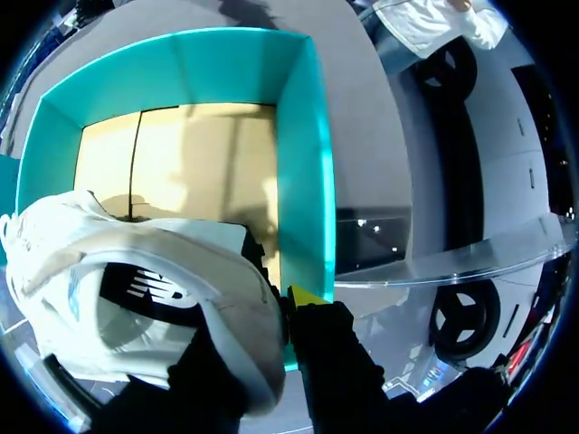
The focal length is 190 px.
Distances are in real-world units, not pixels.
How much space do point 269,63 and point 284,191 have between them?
5.91 inches

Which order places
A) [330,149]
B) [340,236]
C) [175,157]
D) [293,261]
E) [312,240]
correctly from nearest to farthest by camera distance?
[330,149] < [312,240] < [293,261] < [175,157] < [340,236]

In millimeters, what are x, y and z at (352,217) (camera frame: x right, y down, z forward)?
(109, 1, 290)

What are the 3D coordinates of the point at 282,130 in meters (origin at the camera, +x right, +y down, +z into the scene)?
(-0.001, -0.107, 0.222)

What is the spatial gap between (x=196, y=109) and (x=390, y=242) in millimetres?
388

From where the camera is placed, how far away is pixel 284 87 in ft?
0.666

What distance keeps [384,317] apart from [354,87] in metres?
0.467

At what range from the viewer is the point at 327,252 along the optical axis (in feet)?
0.410

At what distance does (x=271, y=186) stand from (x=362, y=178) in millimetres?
154

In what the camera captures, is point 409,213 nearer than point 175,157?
No

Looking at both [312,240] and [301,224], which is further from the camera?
[301,224]

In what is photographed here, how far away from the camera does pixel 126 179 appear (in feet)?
0.656

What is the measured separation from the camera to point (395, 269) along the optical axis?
31.2cm

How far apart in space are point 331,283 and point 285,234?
10.2 centimetres

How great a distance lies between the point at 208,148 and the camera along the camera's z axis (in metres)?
0.231

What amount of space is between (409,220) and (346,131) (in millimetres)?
214

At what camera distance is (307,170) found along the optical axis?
0.151 meters

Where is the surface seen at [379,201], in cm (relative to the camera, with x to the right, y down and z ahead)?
(16.7, -2.7, 30.4)

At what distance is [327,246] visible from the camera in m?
0.125

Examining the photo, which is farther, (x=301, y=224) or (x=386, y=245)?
(x=386, y=245)

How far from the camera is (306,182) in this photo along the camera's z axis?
153 millimetres

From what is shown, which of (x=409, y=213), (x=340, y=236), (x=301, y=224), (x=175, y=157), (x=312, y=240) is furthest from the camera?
(x=409, y=213)

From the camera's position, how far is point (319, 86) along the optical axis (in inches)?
4.92
